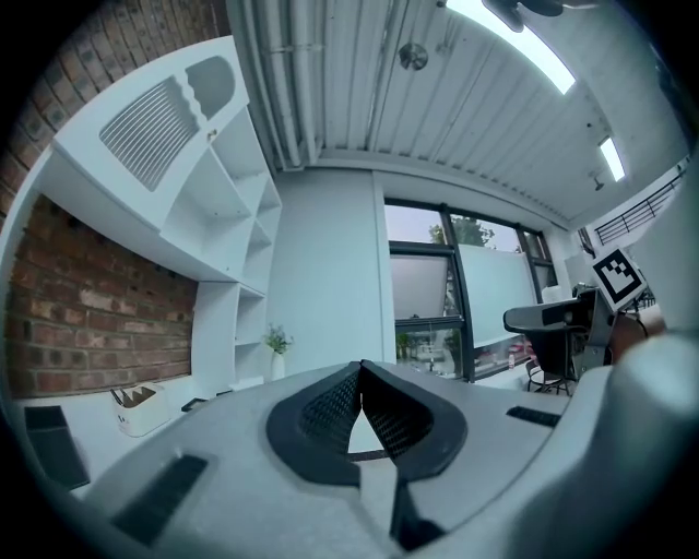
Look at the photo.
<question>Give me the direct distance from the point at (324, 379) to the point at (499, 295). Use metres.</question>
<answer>2.456 m</answer>
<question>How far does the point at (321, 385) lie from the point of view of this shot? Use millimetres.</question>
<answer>73 mm</answer>
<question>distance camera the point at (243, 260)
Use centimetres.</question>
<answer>64.1 cm</answer>
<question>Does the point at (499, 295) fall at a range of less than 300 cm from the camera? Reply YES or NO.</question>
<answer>YES</answer>
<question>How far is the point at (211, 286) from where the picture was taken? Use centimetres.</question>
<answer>59.1 cm</answer>
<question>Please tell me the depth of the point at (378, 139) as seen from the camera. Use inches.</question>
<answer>57.8 in</answer>
